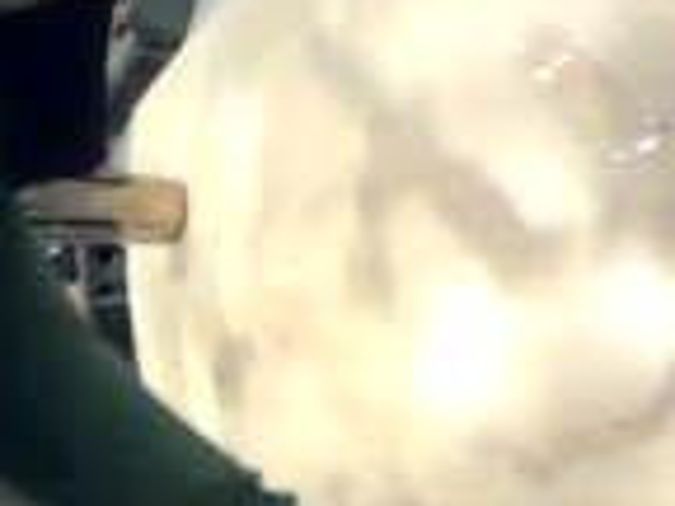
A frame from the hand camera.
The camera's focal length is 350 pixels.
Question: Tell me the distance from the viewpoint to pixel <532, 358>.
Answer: roughly 21.3 centimetres

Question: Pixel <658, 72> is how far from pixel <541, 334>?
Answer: roughly 20.6 centimetres

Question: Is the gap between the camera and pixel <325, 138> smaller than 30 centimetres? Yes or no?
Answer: no

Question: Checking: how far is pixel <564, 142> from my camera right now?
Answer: roughly 19.8 centimetres

